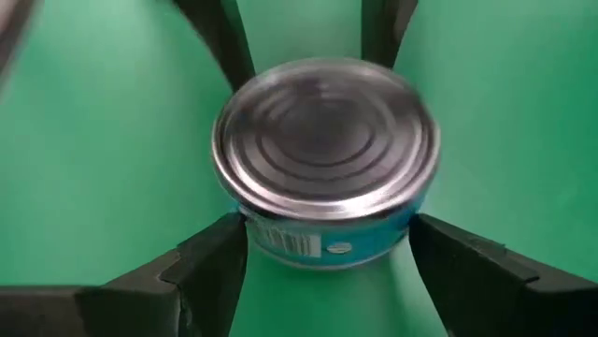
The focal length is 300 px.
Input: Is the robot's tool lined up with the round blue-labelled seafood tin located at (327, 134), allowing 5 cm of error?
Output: Yes
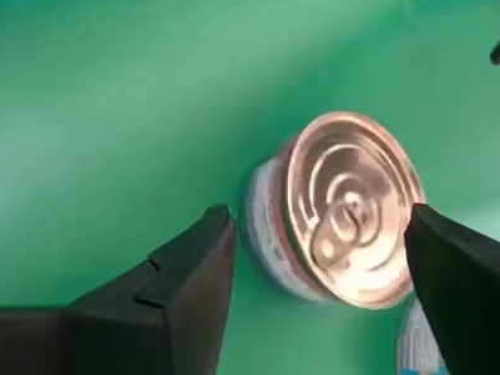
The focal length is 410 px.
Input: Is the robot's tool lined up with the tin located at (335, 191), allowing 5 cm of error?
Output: Yes
